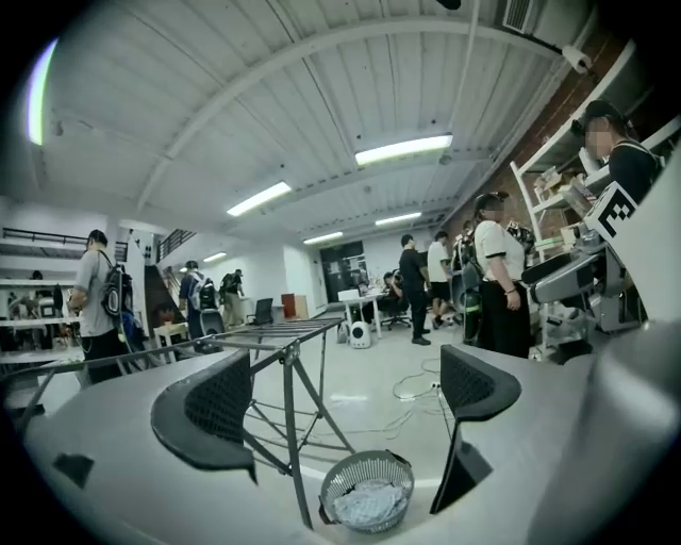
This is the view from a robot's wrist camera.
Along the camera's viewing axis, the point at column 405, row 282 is 227 cm out.
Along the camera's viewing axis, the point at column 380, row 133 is 172 cm out.
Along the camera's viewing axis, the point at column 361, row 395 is 126 cm out.
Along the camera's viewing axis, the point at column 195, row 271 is 168 cm out.
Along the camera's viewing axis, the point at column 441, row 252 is 243 cm out.
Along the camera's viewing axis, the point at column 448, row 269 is 241 cm out.
